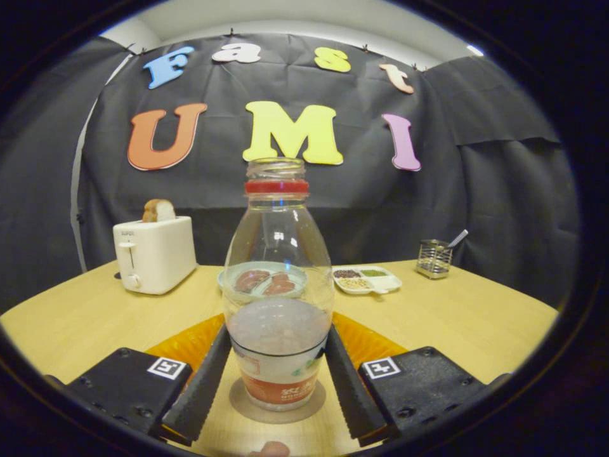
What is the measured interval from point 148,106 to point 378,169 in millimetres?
949

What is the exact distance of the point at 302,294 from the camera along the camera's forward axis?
89 millimetres

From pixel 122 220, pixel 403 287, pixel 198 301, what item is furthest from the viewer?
pixel 122 220

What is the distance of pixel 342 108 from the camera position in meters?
0.69

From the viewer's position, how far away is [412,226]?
78.6cm

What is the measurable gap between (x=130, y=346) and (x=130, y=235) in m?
0.22

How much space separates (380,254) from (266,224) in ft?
2.41

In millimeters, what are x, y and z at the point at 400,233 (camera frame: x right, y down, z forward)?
(386, 18, 771)

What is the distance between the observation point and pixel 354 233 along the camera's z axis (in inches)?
28.01

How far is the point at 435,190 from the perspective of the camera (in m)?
0.82

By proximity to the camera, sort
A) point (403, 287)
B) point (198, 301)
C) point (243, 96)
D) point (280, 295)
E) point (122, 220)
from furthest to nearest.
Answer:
point (243, 96) → point (122, 220) → point (403, 287) → point (198, 301) → point (280, 295)

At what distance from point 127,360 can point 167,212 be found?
1.393 feet

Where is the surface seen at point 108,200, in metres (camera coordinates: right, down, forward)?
(-0.671, -0.126, 0.474)

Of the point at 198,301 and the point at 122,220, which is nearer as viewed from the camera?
the point at 198,301

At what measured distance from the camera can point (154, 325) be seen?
0.21 meters

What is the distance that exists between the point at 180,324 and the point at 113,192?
61.7 cm

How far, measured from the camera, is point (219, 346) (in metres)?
0.09

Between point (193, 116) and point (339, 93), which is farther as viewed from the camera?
point (339, 93)

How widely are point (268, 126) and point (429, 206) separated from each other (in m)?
0.76

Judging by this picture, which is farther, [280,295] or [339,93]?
[339,93]

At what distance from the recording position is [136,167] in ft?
1.64

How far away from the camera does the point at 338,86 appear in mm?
689

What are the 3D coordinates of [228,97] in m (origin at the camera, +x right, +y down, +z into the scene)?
(-0.255, -0.560, 0.579)
